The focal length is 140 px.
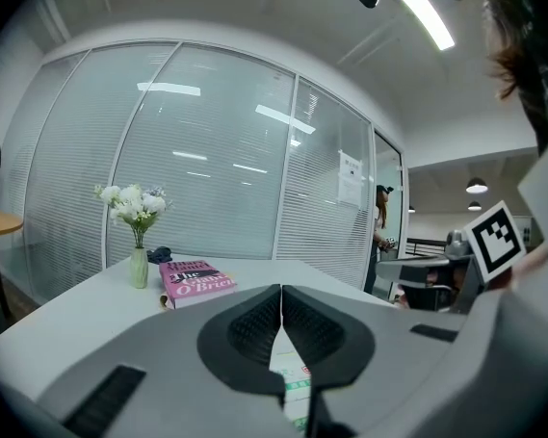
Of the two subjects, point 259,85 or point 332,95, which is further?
point 332,95

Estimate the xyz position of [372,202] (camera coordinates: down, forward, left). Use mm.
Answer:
(-177, 1407, -1085)

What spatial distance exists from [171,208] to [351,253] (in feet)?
4.905

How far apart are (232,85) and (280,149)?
0.637 meters

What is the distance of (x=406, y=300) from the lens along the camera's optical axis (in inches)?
6.15

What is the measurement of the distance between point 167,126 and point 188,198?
49.6 cm

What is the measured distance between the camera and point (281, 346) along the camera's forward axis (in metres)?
0.251

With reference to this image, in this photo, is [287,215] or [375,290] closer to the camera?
[287,215]

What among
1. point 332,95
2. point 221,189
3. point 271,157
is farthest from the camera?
point 332,95

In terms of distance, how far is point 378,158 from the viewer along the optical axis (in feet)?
5.168

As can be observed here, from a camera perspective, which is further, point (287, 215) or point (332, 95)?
point (332, 95)

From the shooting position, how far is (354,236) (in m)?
1.302

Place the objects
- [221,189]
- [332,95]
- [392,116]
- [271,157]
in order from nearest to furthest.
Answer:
[221,189] → [271,157] → [332,95] → [392,116]

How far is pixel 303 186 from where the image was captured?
1.065m

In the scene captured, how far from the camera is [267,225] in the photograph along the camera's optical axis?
3.179 feet

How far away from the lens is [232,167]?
87.5 centimetres

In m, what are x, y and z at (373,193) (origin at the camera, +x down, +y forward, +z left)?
(-0.287, 1.407, -1.105)

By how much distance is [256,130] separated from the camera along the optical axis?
3.017ft

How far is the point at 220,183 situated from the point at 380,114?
8.133ft

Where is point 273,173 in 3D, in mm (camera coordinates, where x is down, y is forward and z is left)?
(-313, 974, 8)

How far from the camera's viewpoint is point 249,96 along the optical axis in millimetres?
889

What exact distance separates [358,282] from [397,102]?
3424 mm

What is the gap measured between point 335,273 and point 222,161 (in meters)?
1.285
